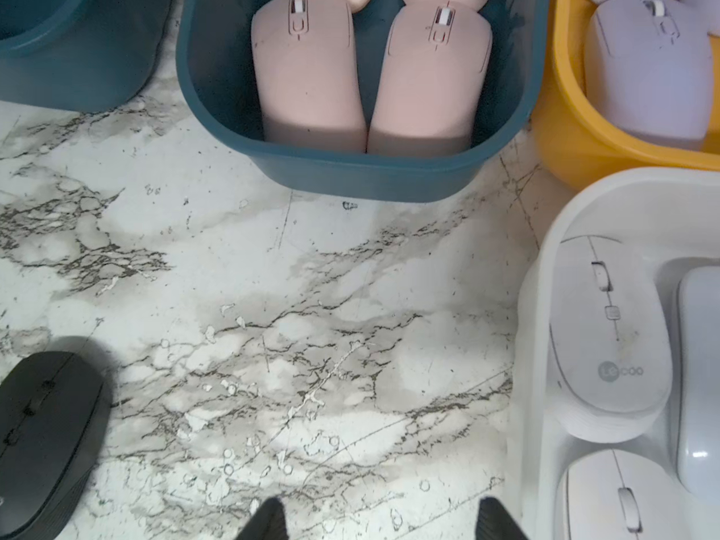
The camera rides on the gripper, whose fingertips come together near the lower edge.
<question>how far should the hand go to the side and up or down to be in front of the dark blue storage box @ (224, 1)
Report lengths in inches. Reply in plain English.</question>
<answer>3.4 inches left and 5.3 inches up in the end effector's frame.</answer>
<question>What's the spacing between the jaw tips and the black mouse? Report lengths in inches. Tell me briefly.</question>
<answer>The fingertips are 8.0 inches from the black mouse.</answer>
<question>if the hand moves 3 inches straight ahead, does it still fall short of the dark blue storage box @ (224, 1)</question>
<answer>yes</answer>
